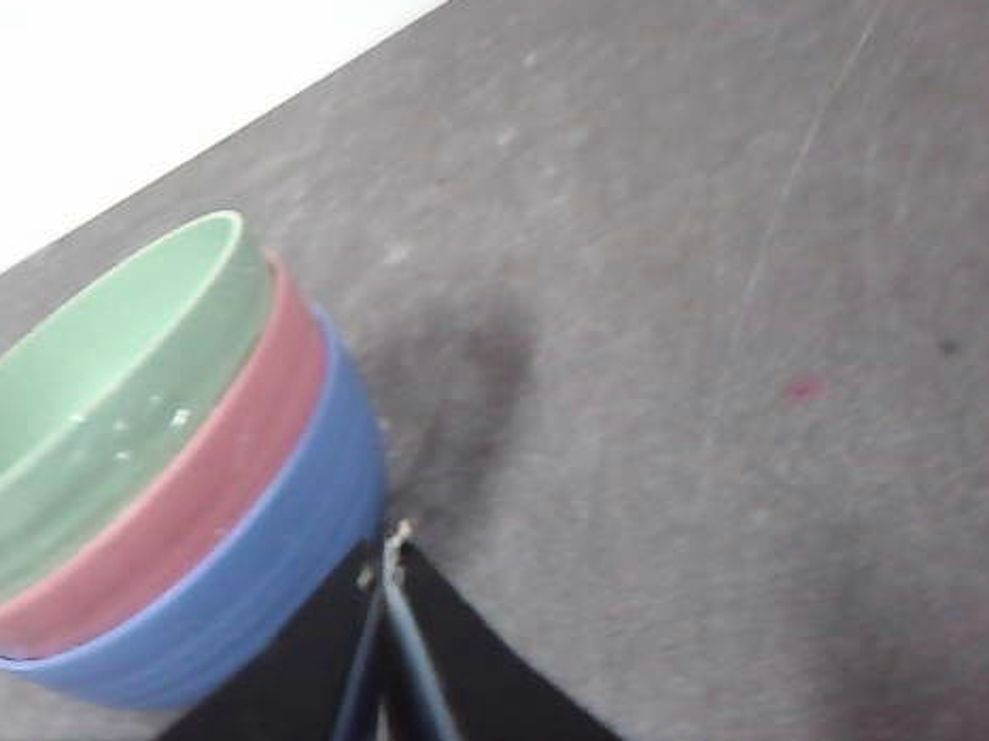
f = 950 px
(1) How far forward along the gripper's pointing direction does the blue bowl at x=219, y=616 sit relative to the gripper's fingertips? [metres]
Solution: 0.093 m.
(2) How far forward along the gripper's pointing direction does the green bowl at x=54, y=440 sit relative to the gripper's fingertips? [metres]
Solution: 0.086 m.
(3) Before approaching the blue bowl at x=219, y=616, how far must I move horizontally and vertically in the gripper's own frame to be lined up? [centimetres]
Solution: Left 4.2 cm, then down 7.4 cm.
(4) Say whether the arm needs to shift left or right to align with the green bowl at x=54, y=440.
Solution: Left.
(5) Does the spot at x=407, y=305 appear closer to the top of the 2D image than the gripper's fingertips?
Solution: Yes.
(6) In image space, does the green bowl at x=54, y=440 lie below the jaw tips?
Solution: No.
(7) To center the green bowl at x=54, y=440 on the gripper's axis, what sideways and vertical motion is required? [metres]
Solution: Left 0.076 m, then down 0.021 m.
